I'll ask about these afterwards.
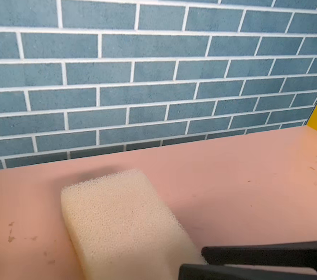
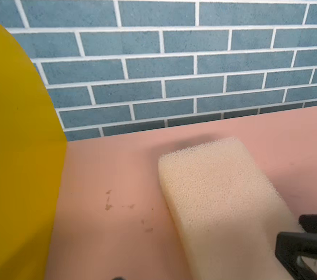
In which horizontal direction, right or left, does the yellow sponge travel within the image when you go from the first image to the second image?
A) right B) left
A
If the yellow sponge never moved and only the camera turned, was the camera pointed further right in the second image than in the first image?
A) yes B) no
B
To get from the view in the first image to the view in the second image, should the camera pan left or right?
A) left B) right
A
